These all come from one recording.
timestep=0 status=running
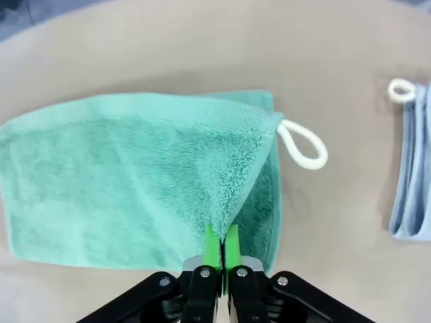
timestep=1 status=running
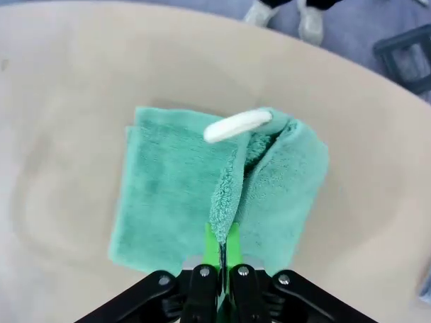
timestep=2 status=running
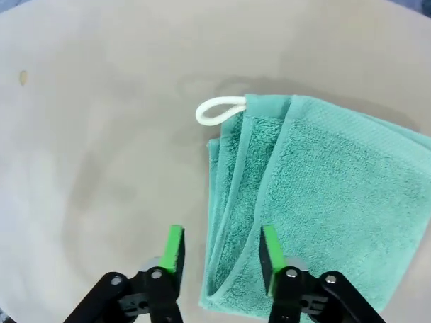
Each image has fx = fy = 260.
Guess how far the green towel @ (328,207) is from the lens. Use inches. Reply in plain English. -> From the viewpoint of this photo, the green towel @ (328,207) is 6.8 inches away.
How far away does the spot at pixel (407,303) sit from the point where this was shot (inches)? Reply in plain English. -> The camera depth at the spot at pixel (407,303) is 7.3 inches.
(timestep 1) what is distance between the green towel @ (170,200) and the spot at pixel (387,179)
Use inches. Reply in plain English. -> In the real scene, the green towel @ (170,200) and the spot at pixel (387,179) are separated by 10.0 inches, point to point.
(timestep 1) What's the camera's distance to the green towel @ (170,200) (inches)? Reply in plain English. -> The image puts the green towel @ (170,200) at a depth of 10.4 inches.
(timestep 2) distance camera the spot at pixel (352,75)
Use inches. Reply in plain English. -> Along the camera's viewing axis, the spot at pixel (352,75) is 6.6 inches out.
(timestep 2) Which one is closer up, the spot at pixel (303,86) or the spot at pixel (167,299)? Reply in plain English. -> In the depth comparison of the spot at pixel (303,86) and the spot at pixel (167,299), the closer one is the spot at pixel (167,299).
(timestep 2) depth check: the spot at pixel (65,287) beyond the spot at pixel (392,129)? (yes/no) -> Yes
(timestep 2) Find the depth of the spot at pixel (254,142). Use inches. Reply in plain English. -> The spot at pixel (254,142) appears at a camera distance of 6.8 inches.
